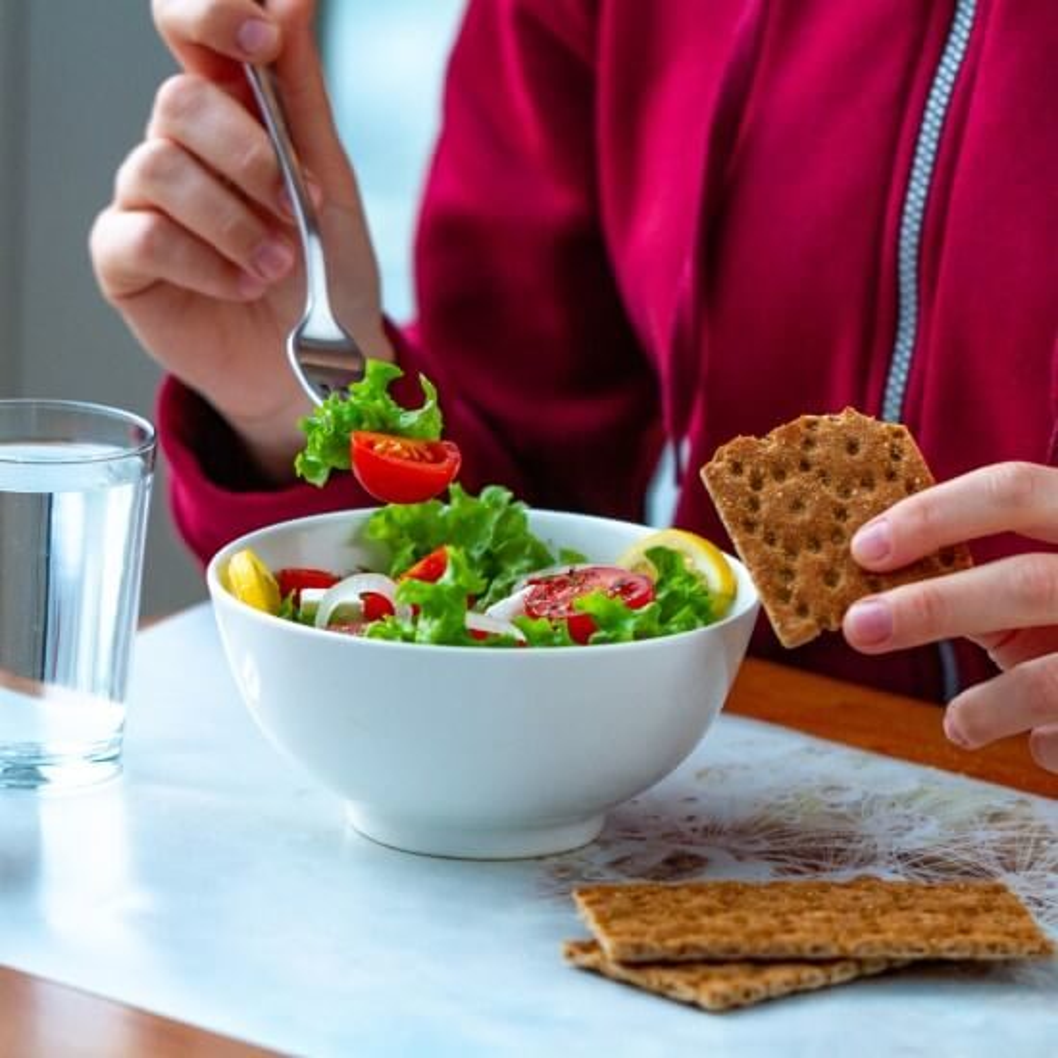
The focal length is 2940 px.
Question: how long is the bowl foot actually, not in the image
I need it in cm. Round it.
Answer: ~6 centimeters

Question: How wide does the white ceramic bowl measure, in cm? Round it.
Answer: ~12 centimeters

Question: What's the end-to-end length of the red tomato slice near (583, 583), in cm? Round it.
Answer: ~4 centimeters

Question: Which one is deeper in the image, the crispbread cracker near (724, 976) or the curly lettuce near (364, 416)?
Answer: the curly lettuce

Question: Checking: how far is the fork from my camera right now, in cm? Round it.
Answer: ~95 centimeters

